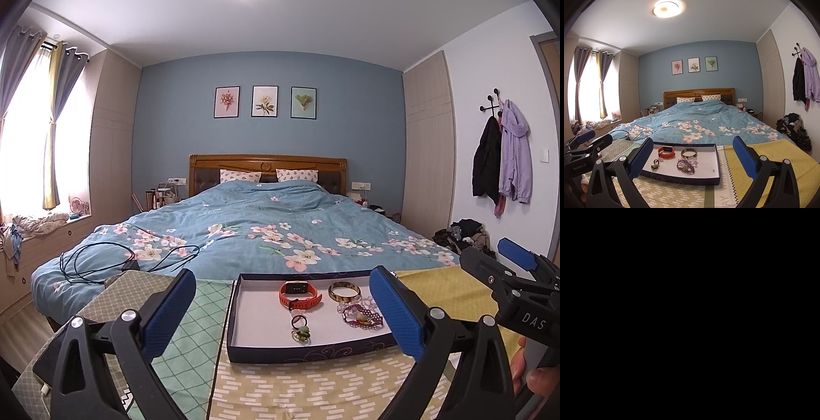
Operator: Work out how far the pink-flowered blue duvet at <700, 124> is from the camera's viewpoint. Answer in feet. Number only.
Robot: 3.2
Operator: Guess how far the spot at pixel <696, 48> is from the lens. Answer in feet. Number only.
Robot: 7.4
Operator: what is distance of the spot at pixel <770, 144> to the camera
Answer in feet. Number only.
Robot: 1.1
